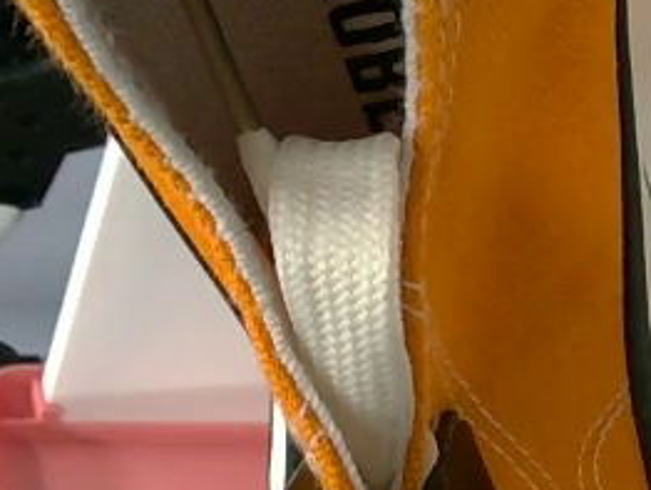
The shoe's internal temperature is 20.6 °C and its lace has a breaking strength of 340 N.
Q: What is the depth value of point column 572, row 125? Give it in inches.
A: Approximately 4.6 inches
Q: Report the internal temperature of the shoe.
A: The shoe's internal temperature is 20.6 °C.
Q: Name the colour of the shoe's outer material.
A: Orange-yellow
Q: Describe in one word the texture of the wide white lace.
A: Woven
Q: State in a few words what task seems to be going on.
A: Handling a shoe's lace
